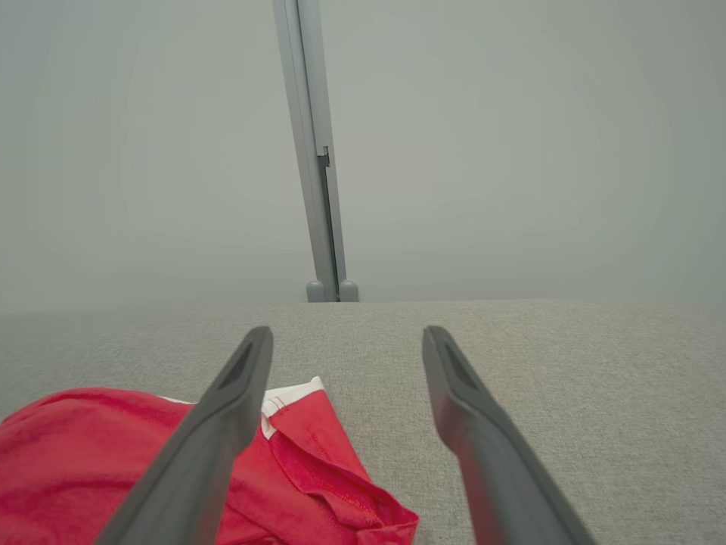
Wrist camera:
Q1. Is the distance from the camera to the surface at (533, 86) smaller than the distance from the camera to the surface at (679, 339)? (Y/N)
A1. N

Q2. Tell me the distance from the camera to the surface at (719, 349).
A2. 35.0 cm

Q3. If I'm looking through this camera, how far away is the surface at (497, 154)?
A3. 65.5 cm

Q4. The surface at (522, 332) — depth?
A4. 38.2 cm

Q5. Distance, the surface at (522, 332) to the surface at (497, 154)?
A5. 38.1 cm

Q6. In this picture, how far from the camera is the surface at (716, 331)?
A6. 37.8 cm

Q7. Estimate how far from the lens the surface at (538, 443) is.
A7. 25.7 cm

